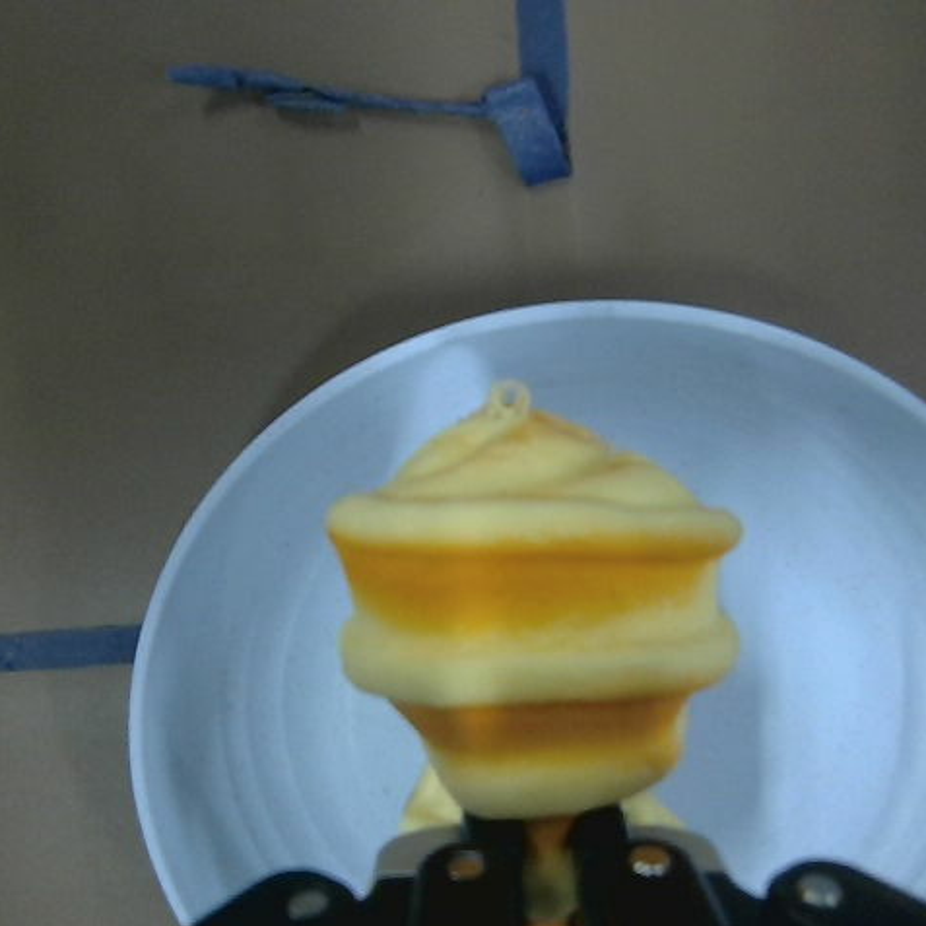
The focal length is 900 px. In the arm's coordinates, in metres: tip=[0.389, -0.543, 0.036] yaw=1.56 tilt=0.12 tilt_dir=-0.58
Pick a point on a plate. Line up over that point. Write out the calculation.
Plate: pixel (890, 732)
Spot straight below the gripper: (531, 688)
Offset right in the image ≈ 0.080 m
Offset up in the image ≈ -0.010 m
Image right, in the arm's axes = (cos(yaw), sin(yaw)) = (cos(1.56), sin(1.56)) = (0.011, 1.000)
Image up, in the arm's axes = (-sin(yaw), cos(yaw)) = (-1.000, 0.011)
Move = offset right × image right + offset up × image up = 0.080 × (0.011, 1.000) + (-0.010) × (-1.000, 0.011) = (0.011, 0.080) m
Target = tip + move = (0.389, -0.543) + (0.011, 0.080) = (0.400, -0.463) m
Length of the move = √(0.011² + 0.080²) = 0.081 m
Lined up before moving (within 0.02 m)? 0.081 ≥ 0.02, so no
